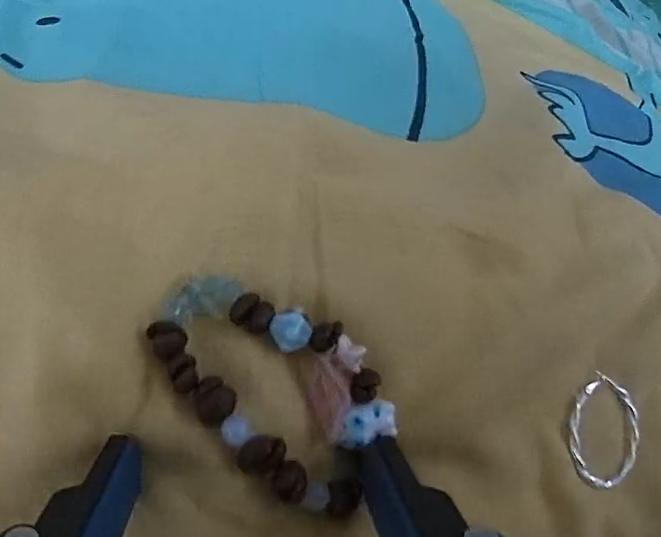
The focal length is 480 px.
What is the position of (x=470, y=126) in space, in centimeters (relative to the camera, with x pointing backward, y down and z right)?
(-20.3, -6.4, 6.4)

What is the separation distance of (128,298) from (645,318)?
0.668ft

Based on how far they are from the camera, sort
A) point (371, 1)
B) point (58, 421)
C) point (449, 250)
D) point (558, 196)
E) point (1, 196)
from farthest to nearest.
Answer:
point (371, 1) > point (558, 196) > point (449, 250) > point (1, 196) > point (58, 421)

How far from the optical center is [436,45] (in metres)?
0.239

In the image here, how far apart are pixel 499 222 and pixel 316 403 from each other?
0.338 feet

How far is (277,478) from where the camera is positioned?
0.338 ft

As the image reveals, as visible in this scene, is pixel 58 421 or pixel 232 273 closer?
pixel 58 421

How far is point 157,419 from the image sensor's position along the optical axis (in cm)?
10.3

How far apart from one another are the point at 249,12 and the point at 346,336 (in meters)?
0.166

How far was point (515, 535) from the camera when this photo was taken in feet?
0.390

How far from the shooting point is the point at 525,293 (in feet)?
0.531

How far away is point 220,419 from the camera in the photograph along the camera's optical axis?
10.6 centimetres

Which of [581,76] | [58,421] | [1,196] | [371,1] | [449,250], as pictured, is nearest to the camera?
[58,421]

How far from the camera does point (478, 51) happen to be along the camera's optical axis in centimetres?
25.1

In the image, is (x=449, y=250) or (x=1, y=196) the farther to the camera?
(x=449, y=250)

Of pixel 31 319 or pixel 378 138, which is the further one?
pixel 378 138

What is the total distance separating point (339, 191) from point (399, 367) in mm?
60

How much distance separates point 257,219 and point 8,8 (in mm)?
178

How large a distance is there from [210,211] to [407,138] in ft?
0.287

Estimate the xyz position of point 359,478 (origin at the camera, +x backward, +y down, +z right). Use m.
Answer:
(-0.110, 0.051, 0.008)

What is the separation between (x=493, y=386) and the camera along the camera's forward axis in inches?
5.51

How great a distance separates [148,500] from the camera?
0.308 ft

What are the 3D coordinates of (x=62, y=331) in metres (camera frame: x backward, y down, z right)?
(-0.106, 0.015, -0.067)
